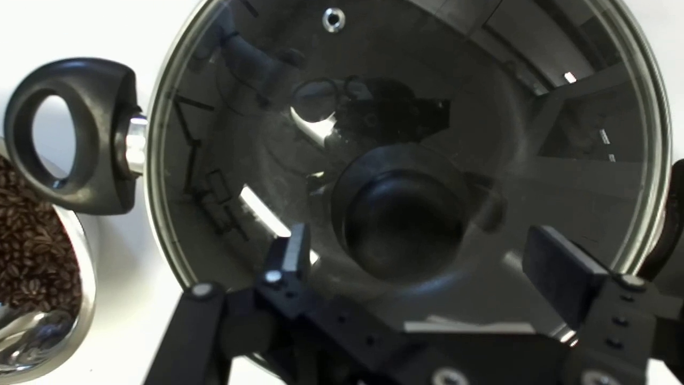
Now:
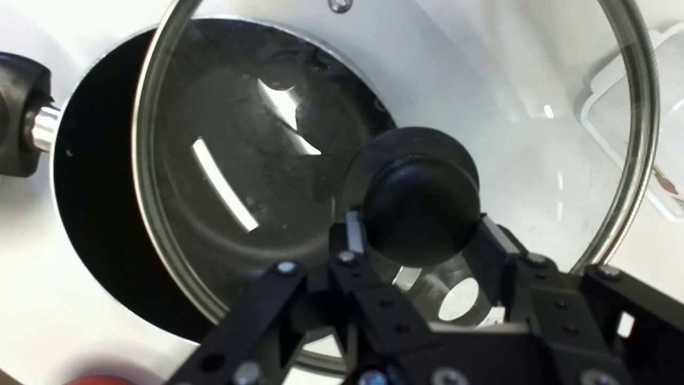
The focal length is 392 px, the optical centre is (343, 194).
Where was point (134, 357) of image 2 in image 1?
out of view
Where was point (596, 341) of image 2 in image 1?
on the gripper
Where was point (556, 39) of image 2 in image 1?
out of view
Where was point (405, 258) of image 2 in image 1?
moved
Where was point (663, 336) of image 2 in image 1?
on the gripper
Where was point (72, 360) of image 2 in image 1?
out of view
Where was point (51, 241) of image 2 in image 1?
[158, 312]
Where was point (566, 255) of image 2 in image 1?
out of view
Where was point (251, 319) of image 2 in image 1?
on the gripper
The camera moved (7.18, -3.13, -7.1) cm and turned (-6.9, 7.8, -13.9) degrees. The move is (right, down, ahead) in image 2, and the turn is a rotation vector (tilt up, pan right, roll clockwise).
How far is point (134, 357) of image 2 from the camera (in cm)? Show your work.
Match in image 1: out of view, so can't triangulate
Depth ≈ 44.1 cm
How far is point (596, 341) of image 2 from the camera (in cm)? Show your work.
Match in image 1: it moves with the camera, so can't triangulate
Depth ≈ 8.4 cm
